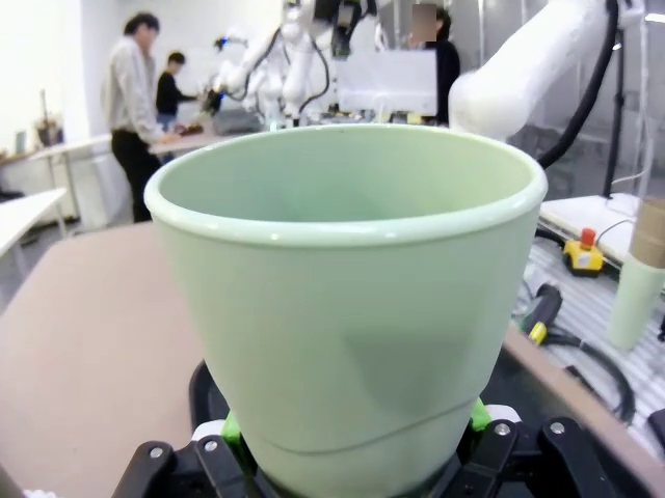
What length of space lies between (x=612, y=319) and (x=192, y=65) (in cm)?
473.2

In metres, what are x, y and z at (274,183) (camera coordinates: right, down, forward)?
(-0.017, -0.021, 0.108)

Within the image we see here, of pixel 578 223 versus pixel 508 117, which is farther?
pixel 578 223

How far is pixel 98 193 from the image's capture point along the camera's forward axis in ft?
9.607

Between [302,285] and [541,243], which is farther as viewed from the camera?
[541,243]

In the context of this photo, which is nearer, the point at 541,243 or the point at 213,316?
the point at 213,316

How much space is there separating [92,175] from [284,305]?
140.60 inches

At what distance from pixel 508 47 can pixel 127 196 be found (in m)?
3.765

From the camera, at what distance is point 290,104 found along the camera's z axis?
183.2 centimetres

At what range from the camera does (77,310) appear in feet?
1.275

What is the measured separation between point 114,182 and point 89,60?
47.45 inches

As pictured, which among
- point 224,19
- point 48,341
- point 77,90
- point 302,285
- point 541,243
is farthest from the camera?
point 224,19

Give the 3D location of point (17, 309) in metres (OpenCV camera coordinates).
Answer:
(-0.430, 0.075, 0.384)

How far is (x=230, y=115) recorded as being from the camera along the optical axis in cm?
192.8

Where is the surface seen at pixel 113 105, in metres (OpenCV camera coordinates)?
(-1.130, -0.777, 1.627)

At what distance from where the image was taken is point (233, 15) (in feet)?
12.429

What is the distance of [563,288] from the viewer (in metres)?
0.674

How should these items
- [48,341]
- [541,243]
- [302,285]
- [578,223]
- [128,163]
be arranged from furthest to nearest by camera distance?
1. [128,163]
2. [541,243]
3. [578,223]
4. [48,341]
5. [302,285]

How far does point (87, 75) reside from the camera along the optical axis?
8.501ft

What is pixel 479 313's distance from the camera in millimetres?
61

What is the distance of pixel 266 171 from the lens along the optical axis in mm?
105

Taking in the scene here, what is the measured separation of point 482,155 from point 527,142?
3.705 metres

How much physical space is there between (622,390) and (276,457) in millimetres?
562
